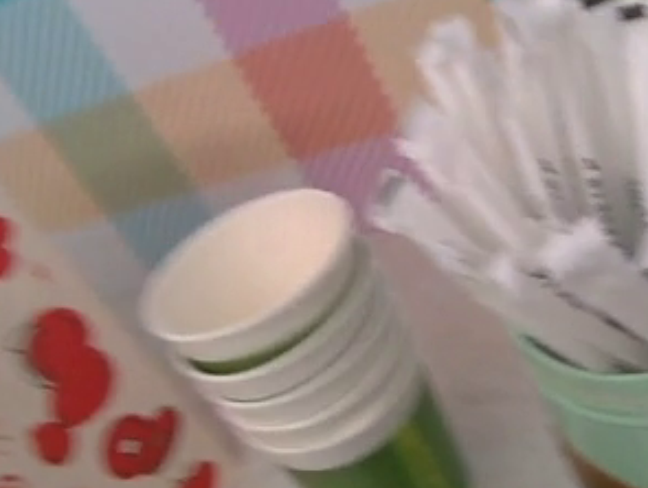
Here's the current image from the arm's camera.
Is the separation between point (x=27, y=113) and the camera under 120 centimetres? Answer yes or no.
yes
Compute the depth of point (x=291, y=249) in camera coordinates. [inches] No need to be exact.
15 inches
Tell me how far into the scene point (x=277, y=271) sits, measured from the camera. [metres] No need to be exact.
0.39 metres
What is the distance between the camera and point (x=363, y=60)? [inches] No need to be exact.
22 inches
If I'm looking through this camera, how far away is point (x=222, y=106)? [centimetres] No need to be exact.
62 centimetres
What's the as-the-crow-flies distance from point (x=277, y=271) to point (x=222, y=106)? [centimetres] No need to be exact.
26 centimetres
